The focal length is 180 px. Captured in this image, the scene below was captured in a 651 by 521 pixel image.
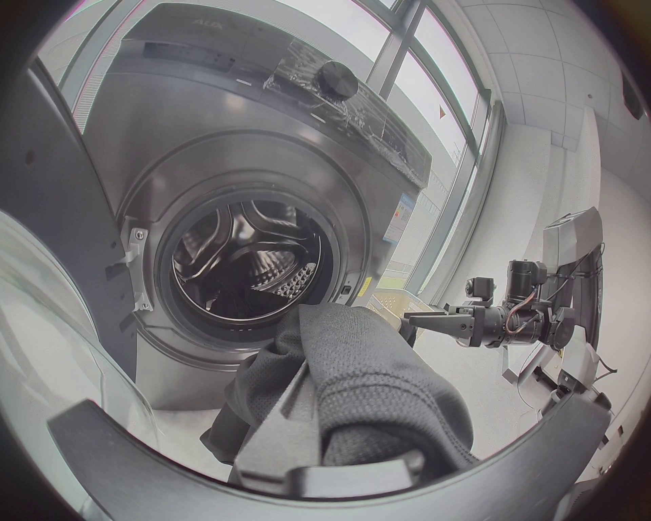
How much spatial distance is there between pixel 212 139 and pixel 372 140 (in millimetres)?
229

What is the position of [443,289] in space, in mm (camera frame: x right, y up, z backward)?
(1396, -344, -1826)

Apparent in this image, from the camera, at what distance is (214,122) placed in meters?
0.147

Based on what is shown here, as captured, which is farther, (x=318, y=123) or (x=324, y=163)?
(x=324, y=163)

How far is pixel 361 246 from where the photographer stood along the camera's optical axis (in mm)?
356

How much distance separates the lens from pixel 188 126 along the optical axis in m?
0.133

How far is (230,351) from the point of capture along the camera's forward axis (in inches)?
11.99

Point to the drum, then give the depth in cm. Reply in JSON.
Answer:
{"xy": [236, 299], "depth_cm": 39.7}

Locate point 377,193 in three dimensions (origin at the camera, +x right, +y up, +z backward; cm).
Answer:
(9.6, 12.3, -30.7)

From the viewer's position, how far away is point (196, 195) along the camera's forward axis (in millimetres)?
178

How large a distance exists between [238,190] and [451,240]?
81.59 inches

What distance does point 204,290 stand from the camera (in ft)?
1.451

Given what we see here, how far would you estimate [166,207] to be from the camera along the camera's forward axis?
0.164 metres

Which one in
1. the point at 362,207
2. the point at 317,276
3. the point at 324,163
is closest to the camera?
the point at 324,163

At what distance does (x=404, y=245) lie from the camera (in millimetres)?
1586

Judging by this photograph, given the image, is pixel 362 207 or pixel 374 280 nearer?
pixel 362 207

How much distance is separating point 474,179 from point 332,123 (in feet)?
7.325

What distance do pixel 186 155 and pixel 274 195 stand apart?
12.1cm
